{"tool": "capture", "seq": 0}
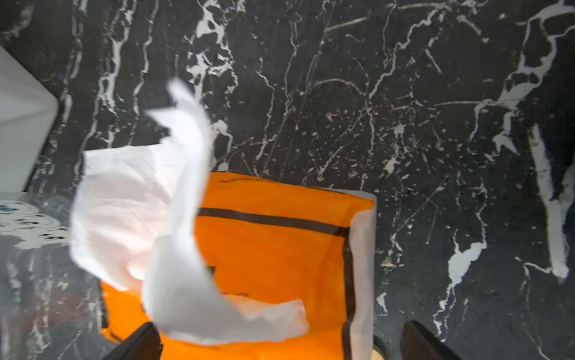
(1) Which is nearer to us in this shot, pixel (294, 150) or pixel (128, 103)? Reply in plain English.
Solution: The nearer one is pixel (294, 150).
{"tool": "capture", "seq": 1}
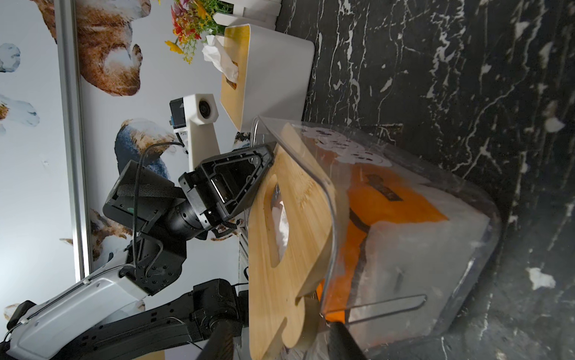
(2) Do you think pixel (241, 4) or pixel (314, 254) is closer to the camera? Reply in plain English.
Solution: Pixel (314, 254) sits closer.
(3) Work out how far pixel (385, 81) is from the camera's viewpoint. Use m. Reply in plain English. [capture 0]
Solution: Around 0.174 m.
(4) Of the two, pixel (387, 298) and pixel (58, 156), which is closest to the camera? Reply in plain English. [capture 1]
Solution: Pixel (387, 298) is nearer.
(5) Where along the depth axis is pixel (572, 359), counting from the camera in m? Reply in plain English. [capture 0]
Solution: The camera is 0.139 m from pixel (572, 359).
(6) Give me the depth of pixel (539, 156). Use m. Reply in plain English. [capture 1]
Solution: That's 0.136 m.
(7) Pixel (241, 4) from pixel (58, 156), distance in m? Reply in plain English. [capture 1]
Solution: It's about 0.540 m.
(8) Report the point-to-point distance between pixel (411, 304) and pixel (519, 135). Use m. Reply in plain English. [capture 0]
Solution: 0.114 m or so.
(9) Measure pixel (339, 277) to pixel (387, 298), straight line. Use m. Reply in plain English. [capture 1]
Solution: My estimate is 0.041 m.
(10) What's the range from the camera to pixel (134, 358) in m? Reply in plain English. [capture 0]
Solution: Approximately 0.075 m.
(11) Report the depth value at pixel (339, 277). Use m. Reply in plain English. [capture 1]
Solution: Estimated at 0.119 m.
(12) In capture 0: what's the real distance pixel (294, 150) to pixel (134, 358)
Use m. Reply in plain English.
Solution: That's roughly 0.145 m.
